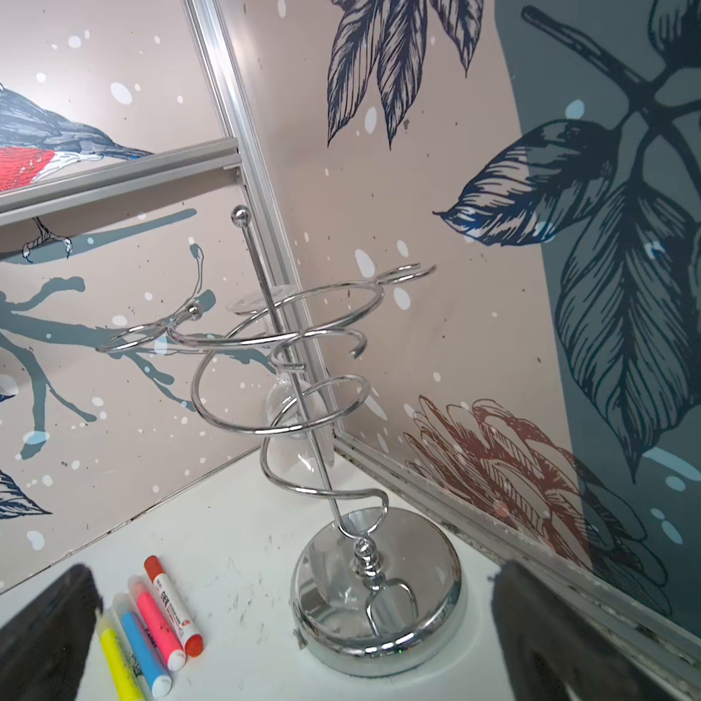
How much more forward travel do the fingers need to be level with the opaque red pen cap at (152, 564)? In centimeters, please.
23.6 centimeters
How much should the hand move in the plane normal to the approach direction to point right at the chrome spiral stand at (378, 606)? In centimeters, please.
right by 6.7 centimeters, down by 21.9 centimeters
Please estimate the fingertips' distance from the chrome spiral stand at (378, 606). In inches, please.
10.4 inches
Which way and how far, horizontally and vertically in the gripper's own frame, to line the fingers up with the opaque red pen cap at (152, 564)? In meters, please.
left by 0.154 meters, down by 0.308 meters
